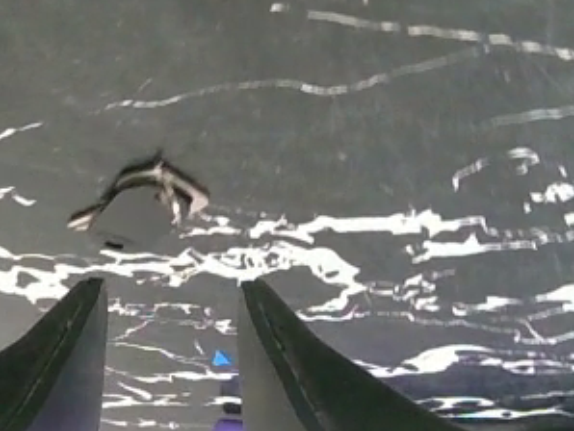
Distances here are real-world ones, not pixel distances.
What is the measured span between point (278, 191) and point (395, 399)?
124 mm

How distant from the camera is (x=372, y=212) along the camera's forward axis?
8.46 inches

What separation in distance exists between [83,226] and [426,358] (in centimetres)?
14.3

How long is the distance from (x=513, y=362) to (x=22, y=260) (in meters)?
0.185

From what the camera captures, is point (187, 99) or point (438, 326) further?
point (438, 326)

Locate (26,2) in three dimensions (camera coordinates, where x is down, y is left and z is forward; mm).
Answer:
(-46, 57, 157)

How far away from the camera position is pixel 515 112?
0.574 feet

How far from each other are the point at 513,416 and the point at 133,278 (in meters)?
0.181

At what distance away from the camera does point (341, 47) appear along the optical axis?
162mm

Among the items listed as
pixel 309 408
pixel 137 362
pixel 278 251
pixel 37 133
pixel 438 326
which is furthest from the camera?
pixel 137 362

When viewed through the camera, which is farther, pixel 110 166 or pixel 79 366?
pixel 110 166

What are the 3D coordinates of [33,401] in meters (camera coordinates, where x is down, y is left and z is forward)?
(0.021, 0.028, 0.082)

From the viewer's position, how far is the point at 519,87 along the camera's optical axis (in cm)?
16.8

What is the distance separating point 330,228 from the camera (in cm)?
22.4

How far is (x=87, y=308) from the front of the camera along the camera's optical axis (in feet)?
0.395

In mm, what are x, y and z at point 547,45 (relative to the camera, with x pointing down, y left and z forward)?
(-34, -51, 157)

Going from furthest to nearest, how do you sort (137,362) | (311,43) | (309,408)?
(137,362) > (311,43) > (309,408)

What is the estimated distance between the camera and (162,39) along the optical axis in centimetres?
16.4

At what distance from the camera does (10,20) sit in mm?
162

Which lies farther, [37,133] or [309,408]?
[37,133]

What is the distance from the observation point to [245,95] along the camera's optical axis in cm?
17.7

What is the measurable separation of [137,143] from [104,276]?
8.8cm
